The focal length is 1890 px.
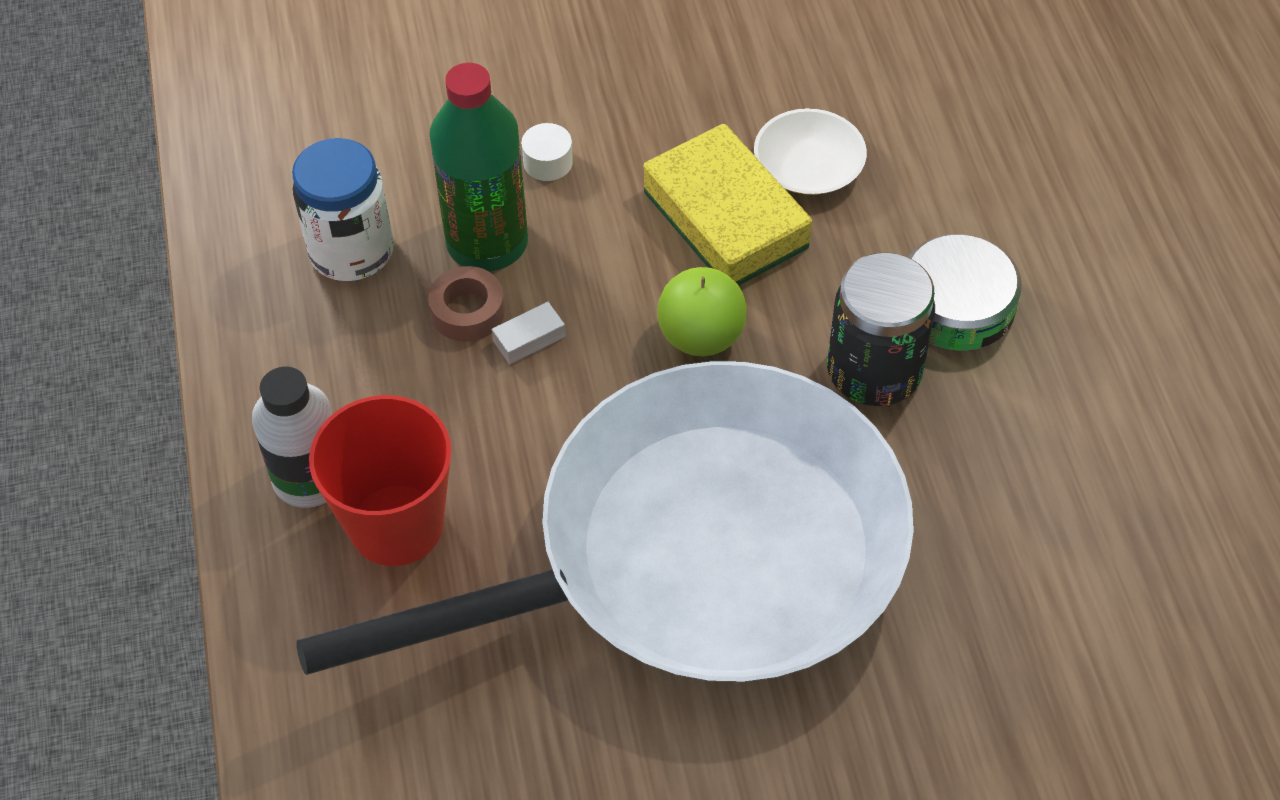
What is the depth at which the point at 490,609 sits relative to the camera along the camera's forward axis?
3.880 feet

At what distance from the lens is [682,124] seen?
58.04 inches

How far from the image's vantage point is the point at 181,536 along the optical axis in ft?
7.46

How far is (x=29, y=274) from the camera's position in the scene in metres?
2.50

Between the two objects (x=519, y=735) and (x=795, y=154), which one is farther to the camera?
(x=795, y=154)

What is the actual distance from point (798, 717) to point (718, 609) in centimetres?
8.9

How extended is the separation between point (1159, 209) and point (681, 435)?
0.41 m

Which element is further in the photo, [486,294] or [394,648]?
[486,294]

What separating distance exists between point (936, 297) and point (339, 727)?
0.51 metres

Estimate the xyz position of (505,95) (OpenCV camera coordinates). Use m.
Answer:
(-0.106, -0.240, 1.493)

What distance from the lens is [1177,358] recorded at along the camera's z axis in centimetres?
134.6

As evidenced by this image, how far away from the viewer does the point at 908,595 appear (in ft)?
4.08

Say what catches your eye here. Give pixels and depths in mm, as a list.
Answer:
- can [969,290]: 1338 mm

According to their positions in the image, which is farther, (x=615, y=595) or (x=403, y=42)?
(x=403, y=42)

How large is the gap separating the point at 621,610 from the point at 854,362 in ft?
0.76

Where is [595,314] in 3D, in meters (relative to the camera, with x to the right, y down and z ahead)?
(-0.032, -0.062, 1.372)

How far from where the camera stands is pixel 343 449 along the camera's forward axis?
123.9 cm

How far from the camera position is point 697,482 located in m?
1.29
